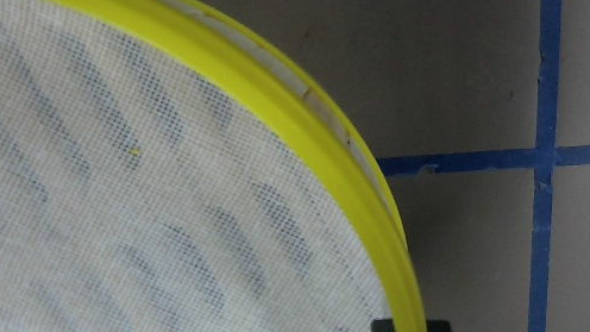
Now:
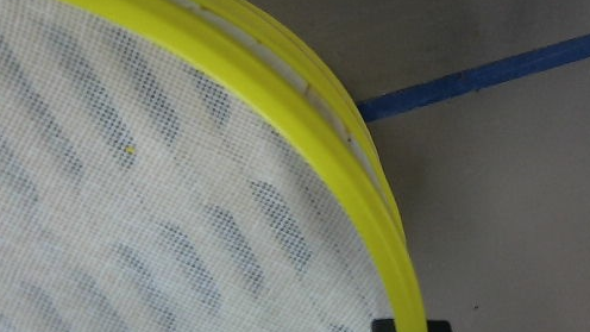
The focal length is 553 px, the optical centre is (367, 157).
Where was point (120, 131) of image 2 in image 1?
moved
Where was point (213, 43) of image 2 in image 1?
moved
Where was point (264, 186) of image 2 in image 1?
moved
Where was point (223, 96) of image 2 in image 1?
moved
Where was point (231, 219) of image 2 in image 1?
moved
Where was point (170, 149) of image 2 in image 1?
moved
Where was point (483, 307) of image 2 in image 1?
out of view
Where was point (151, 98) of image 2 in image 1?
moved
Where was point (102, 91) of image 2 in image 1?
moved
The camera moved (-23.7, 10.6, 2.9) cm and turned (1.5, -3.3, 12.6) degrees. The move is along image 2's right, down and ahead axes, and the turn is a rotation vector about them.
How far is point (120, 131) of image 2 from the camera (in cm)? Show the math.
Same point in image 1: it moved, so can't triangulate
Depth ≈ 14.2 cm
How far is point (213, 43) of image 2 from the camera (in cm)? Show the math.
Same point in image 1: it moved, so can't triangulate
Depth ≈ 11.3 cm
